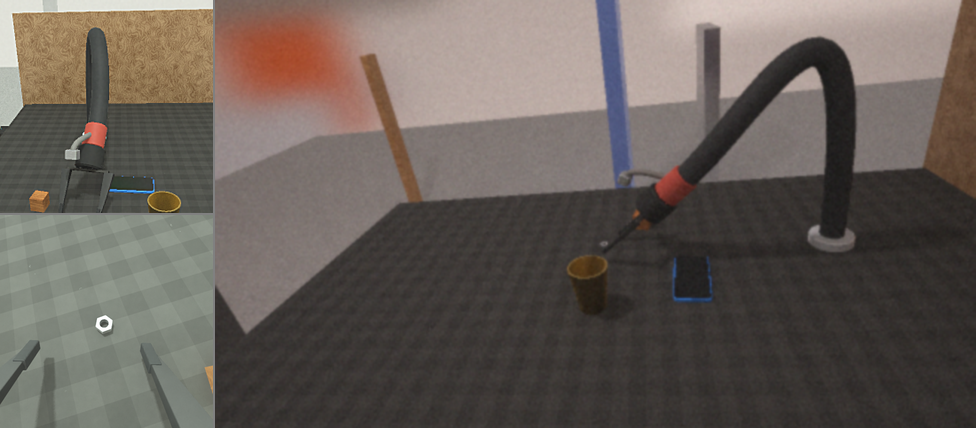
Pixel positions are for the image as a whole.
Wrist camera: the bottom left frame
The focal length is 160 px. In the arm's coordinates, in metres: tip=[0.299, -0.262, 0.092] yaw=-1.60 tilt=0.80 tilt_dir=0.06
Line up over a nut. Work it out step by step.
Nut: pixel (104, 320)
Going straight down, the gripper lands at: (93, 350)
Gap right in the picture ~ 0.011 m
Gap up in the picture ~ 0.032 m
Picture right, in the arm's axes = (cos(yaw), sin(yaw)) = (cos(-1.60), sin(-1.60)) = (-0.029, -1.000)
Picture up, in the arm's axes = (-sin(yaw), cos(yaw)) = (1.000, -0.029)
Move = gap right * picture right + gap up * picture up = 0.011 * (-0.029, -1.000) + 0.032 * (1.000, -0.029) = (0.032, -0.012) m
New position = tip + move = (0.299, -0.262) + (0.032, -0.012) = (0.331, -0.274) m
Distance to move = sqrt(0.032**2 + (-0.012)**2) = 0.034 m
Already lined up (within 0.02 m)? 0.034 >= 0.02, so no
